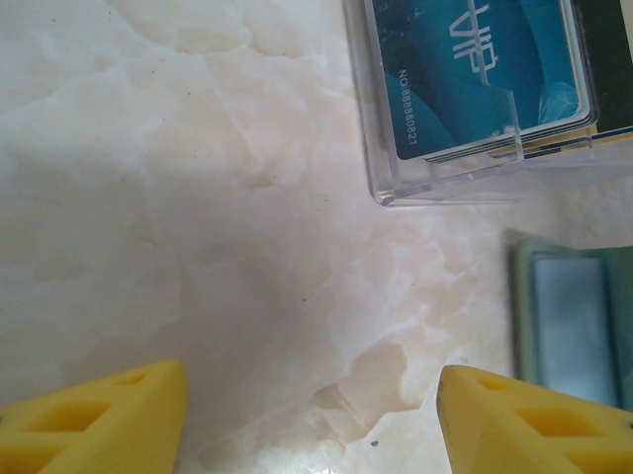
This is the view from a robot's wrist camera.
Need the farther of the cards @ (475, 69) and the surface at (17, 262) from the camera.
(A) the surface at (17, 262)
(B) the cards @ (475, 69)
Answer: (B) the cards @ (475, 69)
Range to the surface at (404, 156)?
(A) 2.5 inches
(B) 5.4 inches
Answer: (B) 5.4 inches
I want the depth gap: how far behind the surface at (362, 248) is the surface at (489, 302)?
(A) 4.2 inches
(B) 1.4 inches
(C) 2.4 inches
(D) 7.4 inches
Answer: (B) 1.4 inches
In this picture, how far from the camera is the surface at (585, 436)?
(A) 2.4 inches
(B) 1.3 inches
(C) 0.7 inches
(D) 4.7 inches
Answer: (A) 2.4 inches
what is distance of the surface at (219, 295) to the camera
(A) 7.6 inches
(B) 4.2 inches
(C) 2.3 inches
(D) 13.8 inches
Answer: (B) 4.2 inches
Work out how far the surface at (187, 268) is from the camera's viewpoint.
(A) 1.4 inches
(B) 2.4 inches
(C) 0.8 inches
(D) 4.0 inches
Answer: (D) 4.0 inches
How far are the cards @ (475, 69) and the surface at (585, 436) from each other?
(A) 17.9 inches
(B) 4.2 inches
(C) 2.0 inches
(D) 8.6 inches
Answer: (B) 4.2 inches
Straight-line distance, the surface at (187, 268) to the surface at (219, 295) (inches)?
Answer: 0.5 inches
